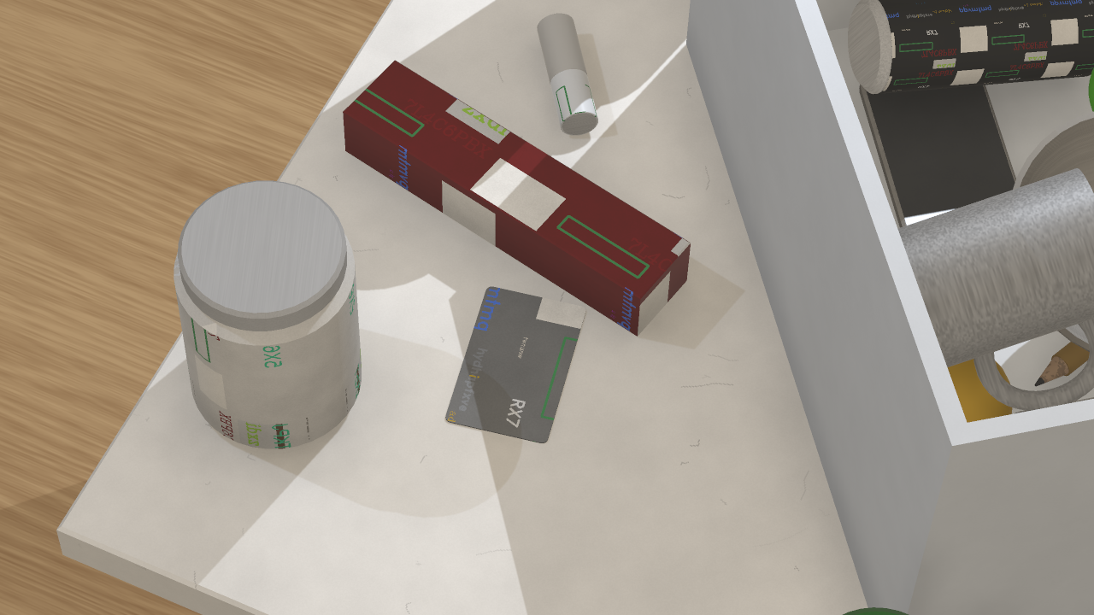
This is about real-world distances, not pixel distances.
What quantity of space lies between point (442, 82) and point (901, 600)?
16.60 inches

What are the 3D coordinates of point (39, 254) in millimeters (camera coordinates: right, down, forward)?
(-396, -41, 2258)

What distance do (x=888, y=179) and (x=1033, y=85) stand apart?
0.11 m

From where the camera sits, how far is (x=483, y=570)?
142.8cm

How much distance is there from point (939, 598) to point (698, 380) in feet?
0.69

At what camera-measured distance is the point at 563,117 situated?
156.3cm

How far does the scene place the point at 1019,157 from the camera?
1.57 metres

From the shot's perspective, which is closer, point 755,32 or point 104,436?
point 755,32

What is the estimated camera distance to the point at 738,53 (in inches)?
58.47

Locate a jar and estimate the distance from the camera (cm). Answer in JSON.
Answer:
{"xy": [269, 314], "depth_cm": 136.3}

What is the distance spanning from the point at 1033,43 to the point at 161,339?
88.4 centimetres

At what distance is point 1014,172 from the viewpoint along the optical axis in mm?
1557

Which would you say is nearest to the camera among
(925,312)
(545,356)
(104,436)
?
(925,312)

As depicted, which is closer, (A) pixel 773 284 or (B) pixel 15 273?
(A) pixel 773 284

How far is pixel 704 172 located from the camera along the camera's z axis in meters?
1.56

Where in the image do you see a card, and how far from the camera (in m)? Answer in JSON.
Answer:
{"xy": [515, 365], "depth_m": 1.493}

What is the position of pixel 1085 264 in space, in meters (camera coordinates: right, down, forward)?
(0.253, -0.020, 1.358)

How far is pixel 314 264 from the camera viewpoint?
1.38m

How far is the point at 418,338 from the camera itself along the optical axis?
1.50m
